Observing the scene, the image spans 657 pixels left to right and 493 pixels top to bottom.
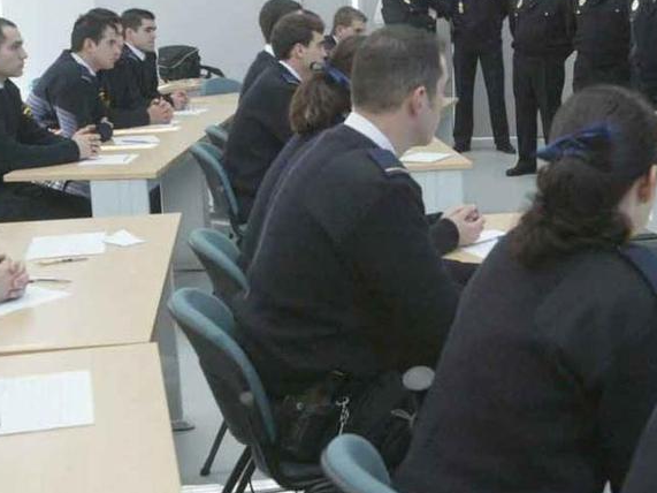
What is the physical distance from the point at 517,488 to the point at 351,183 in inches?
32.7

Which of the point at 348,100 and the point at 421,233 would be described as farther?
the point at 348,100

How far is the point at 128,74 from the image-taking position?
6675 millimetres

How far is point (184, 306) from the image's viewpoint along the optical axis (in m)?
2.18

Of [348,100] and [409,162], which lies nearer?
[348,100]

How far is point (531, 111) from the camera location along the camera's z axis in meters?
8.28

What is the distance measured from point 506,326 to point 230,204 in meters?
2.82

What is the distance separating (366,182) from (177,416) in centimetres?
175

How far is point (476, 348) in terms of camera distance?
149cm

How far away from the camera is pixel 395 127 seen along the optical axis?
2.41 meters

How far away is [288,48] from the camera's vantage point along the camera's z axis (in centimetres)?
472

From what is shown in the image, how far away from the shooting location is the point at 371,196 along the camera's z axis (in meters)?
2.10

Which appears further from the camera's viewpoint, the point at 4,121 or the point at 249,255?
the point at 4,121

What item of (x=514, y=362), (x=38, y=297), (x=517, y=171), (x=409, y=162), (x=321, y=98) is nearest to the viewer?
(x=514, y=362)

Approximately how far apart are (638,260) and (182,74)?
7.97 metres

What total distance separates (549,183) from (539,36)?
6.92 metres

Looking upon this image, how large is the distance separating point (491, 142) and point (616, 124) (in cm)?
820

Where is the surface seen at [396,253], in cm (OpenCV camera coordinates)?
(14, 2, 211)

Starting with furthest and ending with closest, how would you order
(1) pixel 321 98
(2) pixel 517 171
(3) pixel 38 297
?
(2) pixel 517 171
(1) pixel 321 98
(3) pixel 38 297

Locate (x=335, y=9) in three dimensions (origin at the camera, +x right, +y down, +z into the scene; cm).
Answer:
(6, -219, 957)

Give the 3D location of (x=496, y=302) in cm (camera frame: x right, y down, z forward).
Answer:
(24, 8, 149)

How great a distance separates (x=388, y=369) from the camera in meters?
2.27

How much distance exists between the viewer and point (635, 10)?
278 inches
